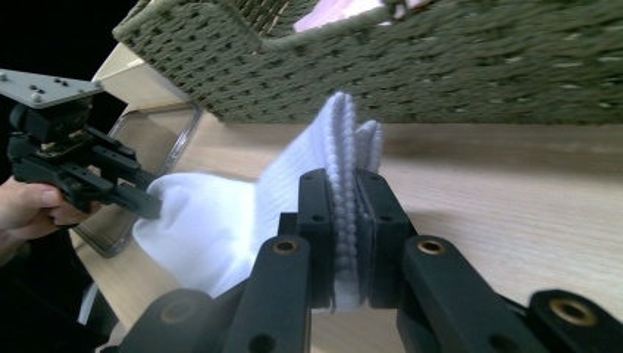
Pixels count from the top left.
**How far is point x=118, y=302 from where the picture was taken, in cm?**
Point x=118, y=302 appears at a camera distance of 28.1 cm.

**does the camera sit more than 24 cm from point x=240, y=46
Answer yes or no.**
no

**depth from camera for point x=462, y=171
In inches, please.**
Point x=462, y=171 sits 5.9 in from the camera.

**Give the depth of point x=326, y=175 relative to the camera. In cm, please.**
From the viewpoint of this photo, point x=326, y=175 is 10.6 cm away.

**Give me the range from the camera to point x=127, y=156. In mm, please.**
Point x=127, y=156 has a depth from the camera of 315 mm.

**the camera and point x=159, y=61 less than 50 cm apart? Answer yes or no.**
yes

